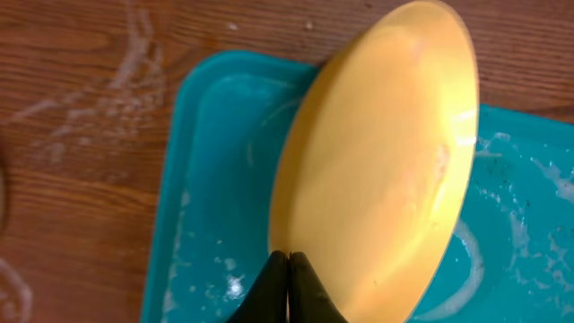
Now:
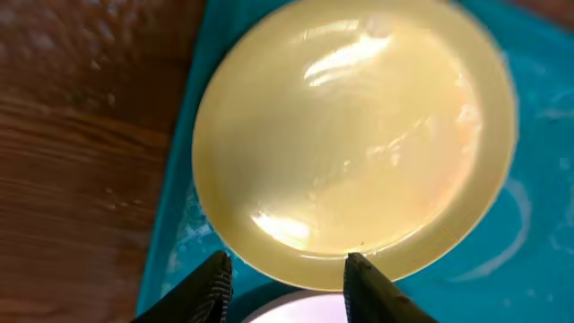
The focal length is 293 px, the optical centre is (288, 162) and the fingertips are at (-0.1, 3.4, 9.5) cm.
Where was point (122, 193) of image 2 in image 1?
[131, 242]
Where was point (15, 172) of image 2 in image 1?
[61, 230]
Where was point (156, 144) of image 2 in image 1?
[153, 203]
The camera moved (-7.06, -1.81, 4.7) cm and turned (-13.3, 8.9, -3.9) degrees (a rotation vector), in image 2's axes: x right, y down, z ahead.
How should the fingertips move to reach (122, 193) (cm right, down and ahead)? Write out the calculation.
Match in image 1: (131, 242)
Lens distortion: small
With the camera's turn undone = (131, 242) rotated by (13.3, -8.9, 3.9) degrees = (70, 163)
Parallax in x = 70 - 122 = -52 px
Pixels from centre = 70 - 288 = -218 px
Depth = (focal length · move right - pixels from centre · move ahead) / parallax = (293 · (-7.06) - (-218) · 4.7) / (-52) = (-2068.58 - (-1024.6)) / (-52) = -1043.98 / (-52) = 20.1 cm
Right of the camera ≈ -11.5 cm
Down from the camera ≈ 2.2 cm
Offset = (right, down, depth) - fingertips = (-11.5, 2.2, 20.1) - (-0.1, 3.4, 9.5) = (-11.4, -1.2, 10.6) cm
Is that point where the fingertips would close? no
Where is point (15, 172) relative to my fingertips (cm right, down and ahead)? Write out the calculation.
Match in image 1: (61, 230)
Lens distortion: small
With the camera's turn undone = (61, 230) rotated by (13.3, -8.9, 3.9) degrees = (-18, 147)
Parallax in x = -18 - 15 = -33 px
Pixels from centre = -18 - 288 = -306 px
Depth = (focal length · move right - pixels from centre · move ahead) / parallax = (293 · (-7.06) - (-306) · 4.7) / (-33) = (-2068.58 - (-1438.2)) / (-33) = -630.38 / (-33) = 19.1 cm
Right of the camera ≈ -18.1 cm
Down from the camera ≈ 0.7 cm
Offset = (right, down, depth) - fingertips = (-18.1, 0.7, 19.1) - (-0.1, 3.4, 9.5) = (-18.0, -2.7, 9.6) cm
Is that point where the fingertips would close? no
